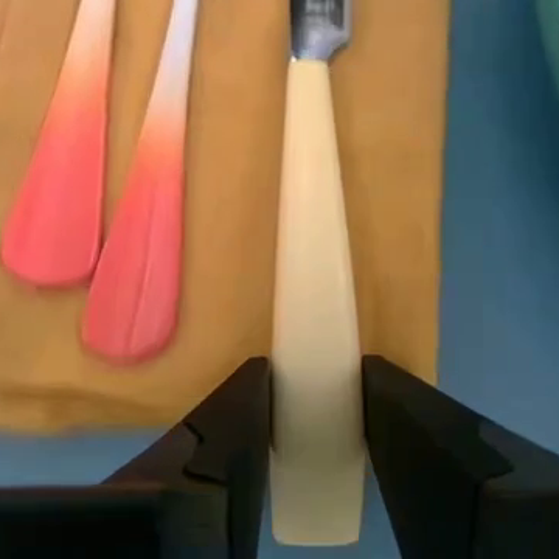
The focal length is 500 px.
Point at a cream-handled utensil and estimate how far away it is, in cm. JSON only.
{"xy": [317, 280], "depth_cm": 10.4}
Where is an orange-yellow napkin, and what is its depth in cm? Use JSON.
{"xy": [235, 202], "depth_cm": 11.6}
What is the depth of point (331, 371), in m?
0.10
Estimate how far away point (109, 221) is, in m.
0.12
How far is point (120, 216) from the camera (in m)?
0.11
